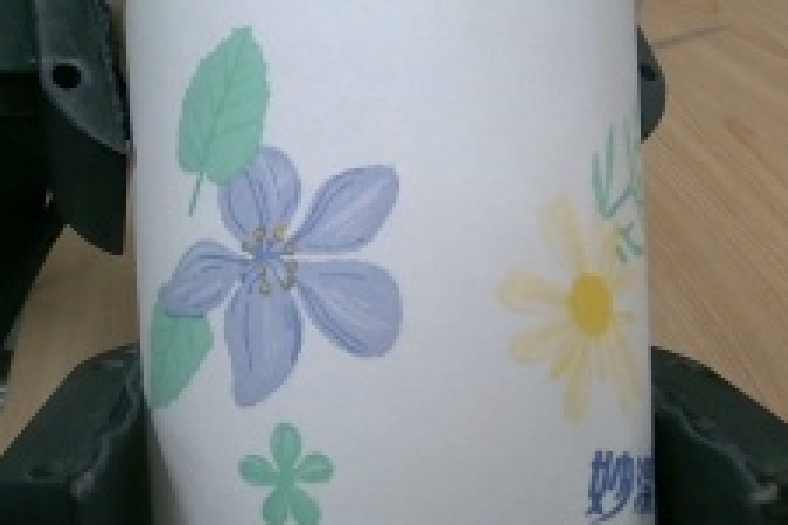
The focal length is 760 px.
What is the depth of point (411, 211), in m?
0.07
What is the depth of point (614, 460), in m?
0.08
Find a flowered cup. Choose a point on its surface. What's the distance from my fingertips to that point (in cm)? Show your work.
Where the fingertips would meet: pixel (380, 401), depth ≈ 11.2 cm
Flowered cup: pixel (386, 183), depth ≈ 7.1 cm
Ahead = object depth - fingertip depth = 7.1 - 11.2 = -4.1 cm
Right of the fingertips ≈ -0.3 cm
Down from the fingertips ≈ -2.3 cm
Distance = √(ahead² + right² + down²) = √((-4.1)² + (-0.3)² + (-2.3)²) = 4.7 cm
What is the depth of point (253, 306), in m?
0.07
